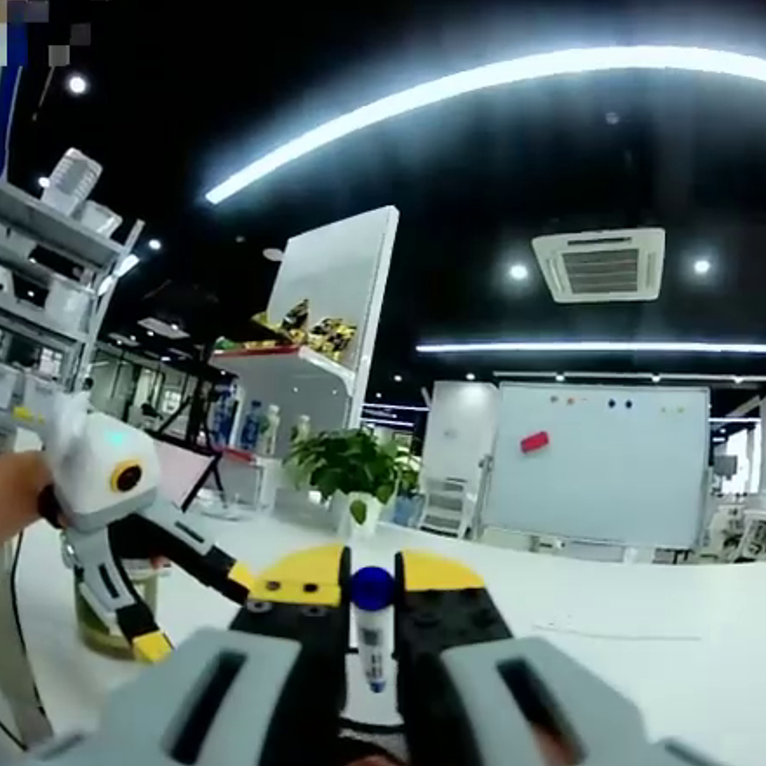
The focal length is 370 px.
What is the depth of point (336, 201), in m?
2.973
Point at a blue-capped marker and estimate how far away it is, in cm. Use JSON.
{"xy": [371, 585], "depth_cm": 9.6}
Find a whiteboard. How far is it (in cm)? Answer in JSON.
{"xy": [620, 472], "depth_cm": 109.0}
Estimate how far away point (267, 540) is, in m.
0.739
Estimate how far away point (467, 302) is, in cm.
400.3
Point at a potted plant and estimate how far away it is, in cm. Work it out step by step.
Location: (349, 467)
Opposite edges: (322, 497), (388, 446)
Apparent span = sqrt((388 - 322)^2 + (497 - 446)^2) = 83 px
Real span ≈ 23.3 cm
Depth = focal length * real span / apparent span = 370 * 23.3 / 83 = 103.9 cm
